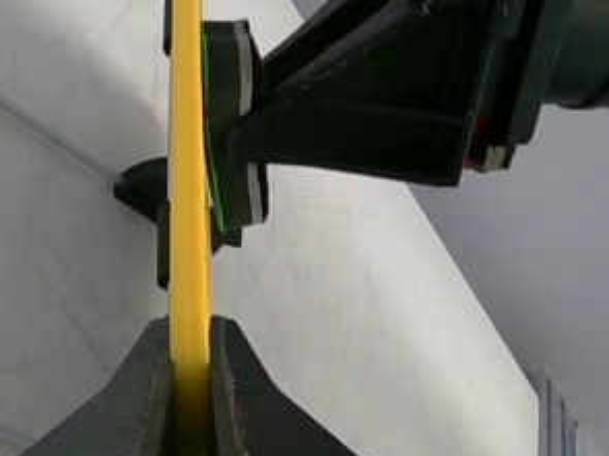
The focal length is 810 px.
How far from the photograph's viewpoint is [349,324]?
0.55 m

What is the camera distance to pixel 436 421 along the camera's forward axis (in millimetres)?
608

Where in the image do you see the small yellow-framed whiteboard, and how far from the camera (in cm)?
(188, 46), 15.3 cm

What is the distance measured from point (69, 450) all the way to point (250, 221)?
211mm

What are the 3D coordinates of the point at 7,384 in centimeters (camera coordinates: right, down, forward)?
(-11.0, 5.8, 27.0)

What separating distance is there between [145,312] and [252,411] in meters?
0.28

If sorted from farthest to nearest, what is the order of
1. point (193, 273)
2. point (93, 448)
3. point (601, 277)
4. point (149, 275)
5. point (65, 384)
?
point (601, 277) → point (149, 275) → point (65, 384) → point (193, 273) → point (93, 448)

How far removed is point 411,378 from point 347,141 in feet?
1.21

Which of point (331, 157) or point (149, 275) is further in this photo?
point (149, 275)

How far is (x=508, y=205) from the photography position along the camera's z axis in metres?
0.86

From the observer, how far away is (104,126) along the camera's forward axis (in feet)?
1.30

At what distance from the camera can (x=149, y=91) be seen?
0.46 meters

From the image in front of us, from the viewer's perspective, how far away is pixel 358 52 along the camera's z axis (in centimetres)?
26.3

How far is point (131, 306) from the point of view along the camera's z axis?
352 mm

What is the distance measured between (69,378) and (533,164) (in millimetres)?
646

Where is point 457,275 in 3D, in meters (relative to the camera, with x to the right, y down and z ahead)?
(0.152, 0.052, 0.834)

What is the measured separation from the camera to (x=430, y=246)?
801 mm

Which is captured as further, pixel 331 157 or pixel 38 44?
pixel 38 44
